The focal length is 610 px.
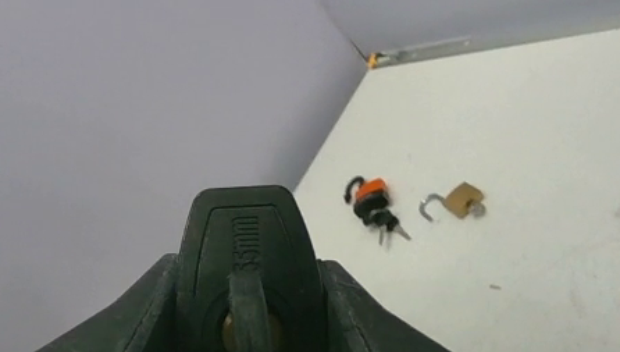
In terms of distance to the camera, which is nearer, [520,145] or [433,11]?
[520,145]

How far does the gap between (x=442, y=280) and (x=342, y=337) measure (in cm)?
56.2

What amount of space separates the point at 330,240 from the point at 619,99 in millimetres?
367

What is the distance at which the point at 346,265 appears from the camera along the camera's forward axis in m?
0.748

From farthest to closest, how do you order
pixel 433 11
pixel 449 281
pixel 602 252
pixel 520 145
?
pixel 433 11, pixel 520 145, pixel 449 281, pixel 602 252

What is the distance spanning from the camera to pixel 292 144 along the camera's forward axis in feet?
3.231

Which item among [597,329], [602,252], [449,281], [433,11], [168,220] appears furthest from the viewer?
[433,11]

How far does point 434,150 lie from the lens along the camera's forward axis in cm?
78.6

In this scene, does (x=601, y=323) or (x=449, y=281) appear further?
(x=449, y=281)

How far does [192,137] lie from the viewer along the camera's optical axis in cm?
86.7

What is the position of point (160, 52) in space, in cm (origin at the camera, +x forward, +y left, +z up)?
(83.3, 20.9, 17.2)

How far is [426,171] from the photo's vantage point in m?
0.769

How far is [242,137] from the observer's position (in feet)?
3.026

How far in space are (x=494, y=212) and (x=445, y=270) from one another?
0.267 feet

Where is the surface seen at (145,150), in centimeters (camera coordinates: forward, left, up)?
(81.9, 22.7, 3.4)

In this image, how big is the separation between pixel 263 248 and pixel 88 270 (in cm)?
71.3

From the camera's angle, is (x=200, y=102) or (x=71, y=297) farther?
(x=200, y=102)

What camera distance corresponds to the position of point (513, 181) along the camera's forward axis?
2.198ft

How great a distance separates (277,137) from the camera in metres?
0.965

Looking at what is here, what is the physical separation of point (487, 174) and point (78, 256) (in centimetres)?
51.3

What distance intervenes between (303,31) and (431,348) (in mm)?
943

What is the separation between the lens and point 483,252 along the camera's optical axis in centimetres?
63.0

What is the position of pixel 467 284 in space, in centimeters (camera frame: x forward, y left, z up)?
(61.6, -15.7, -10.9)
